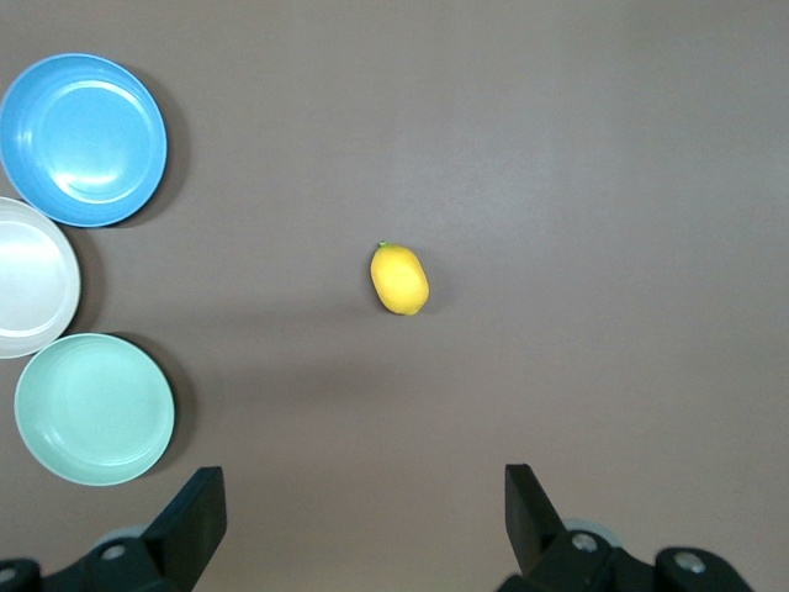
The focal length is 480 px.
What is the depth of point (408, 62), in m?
0.566
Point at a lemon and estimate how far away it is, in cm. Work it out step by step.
Location: (396, 268)
Edge pixels: (381, 243), (415, 312)
Size in the image = sqrt((415 - 381)**2 + (312 - 243)**2) = 77 px
Physical size ~ 9.0 cm
Distance = focal length * physical size / size in the image = 480 * 9.0 / 77 = 56.1 cm
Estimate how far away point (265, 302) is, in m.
0.603
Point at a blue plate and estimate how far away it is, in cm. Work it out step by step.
Location: (83, 136)
Edge pixels: (83, 54), (83, 226)
Size in the image = 226 - 54 = 172 px
Physical size ~ 20.0 cm
Distance = focal length * physical size / size in the image = 480 * 20.0 / 172 = 55.8 cm
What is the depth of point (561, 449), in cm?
62.2
